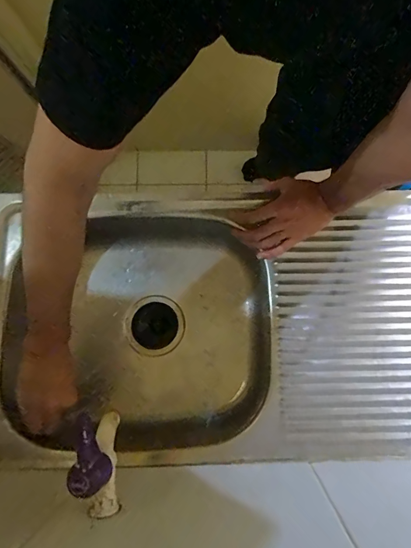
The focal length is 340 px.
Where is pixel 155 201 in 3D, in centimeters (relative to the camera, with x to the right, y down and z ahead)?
(-8.0, -11.8, 56.2)

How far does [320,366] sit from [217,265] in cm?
25.2

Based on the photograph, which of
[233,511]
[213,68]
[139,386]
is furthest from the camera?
[139,386]

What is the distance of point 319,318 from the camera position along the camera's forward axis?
514 mm

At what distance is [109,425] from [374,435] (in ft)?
1.211

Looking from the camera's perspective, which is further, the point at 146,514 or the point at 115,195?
the point at 115,195

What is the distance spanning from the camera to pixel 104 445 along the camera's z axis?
14.90 inches

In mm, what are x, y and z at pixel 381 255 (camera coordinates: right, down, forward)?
(284, -30, 530)

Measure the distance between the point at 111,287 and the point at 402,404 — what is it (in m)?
0.517

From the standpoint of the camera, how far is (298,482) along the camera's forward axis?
1.425 feet

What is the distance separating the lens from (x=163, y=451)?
51.2 cm

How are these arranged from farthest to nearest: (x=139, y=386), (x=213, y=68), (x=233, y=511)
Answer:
(x=139, y=386)
(x=233, y=511)
(x=213, y=68)

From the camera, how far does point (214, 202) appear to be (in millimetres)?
547

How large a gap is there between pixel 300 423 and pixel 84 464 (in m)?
0.296

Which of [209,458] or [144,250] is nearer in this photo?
[209,458]

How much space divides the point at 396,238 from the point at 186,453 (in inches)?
18.18

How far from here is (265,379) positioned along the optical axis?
1.710ft

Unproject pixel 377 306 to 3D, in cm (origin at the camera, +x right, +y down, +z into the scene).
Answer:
(27.1, 5.1, 51.8)

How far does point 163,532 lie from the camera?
43.0 cm

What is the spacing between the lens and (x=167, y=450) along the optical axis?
511 millimetres

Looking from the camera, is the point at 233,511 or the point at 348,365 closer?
the point at 233,511

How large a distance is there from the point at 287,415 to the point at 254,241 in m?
0.260

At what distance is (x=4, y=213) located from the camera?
0.562 metres
